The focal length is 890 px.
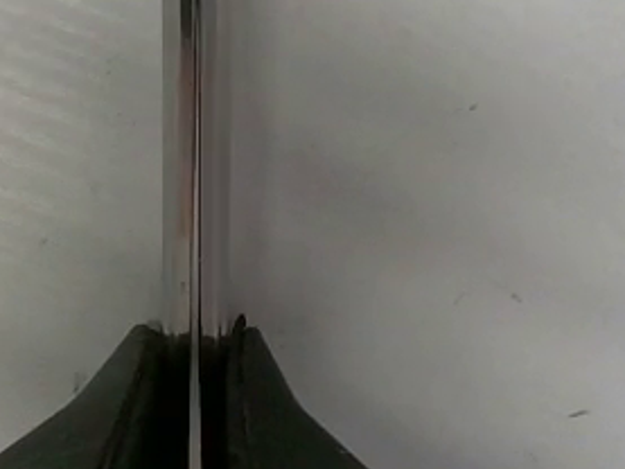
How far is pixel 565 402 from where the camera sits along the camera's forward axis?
0.531ft

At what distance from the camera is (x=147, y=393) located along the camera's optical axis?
112 mm

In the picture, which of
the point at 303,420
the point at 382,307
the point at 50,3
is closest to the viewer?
the point at 303,420

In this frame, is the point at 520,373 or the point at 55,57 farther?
the point at 520,373

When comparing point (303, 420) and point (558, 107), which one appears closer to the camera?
point (303, 420)

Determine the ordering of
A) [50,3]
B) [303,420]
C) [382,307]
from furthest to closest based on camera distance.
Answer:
[382,307] > [50,3] > [303,420]

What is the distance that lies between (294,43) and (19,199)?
0.050 m

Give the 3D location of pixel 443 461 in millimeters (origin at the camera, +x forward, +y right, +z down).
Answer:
(163, 24, 42)

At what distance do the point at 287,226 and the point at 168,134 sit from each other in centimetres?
2.5

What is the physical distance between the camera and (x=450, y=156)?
14.4 cm

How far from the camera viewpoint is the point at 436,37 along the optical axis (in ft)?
0.452

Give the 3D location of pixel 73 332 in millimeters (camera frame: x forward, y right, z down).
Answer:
(147, -41, 17)

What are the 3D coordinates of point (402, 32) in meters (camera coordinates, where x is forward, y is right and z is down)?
(0.137, 0.013, -0.031)

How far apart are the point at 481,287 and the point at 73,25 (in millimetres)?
79

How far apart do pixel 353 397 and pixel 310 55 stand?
2.38 inches

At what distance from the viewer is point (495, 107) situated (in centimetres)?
14.3

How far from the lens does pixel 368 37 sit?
137 millimetres

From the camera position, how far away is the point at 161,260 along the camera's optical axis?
14.4cm

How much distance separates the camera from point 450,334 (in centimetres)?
15.5

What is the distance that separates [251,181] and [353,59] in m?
0.025

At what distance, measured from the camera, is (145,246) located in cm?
14.3
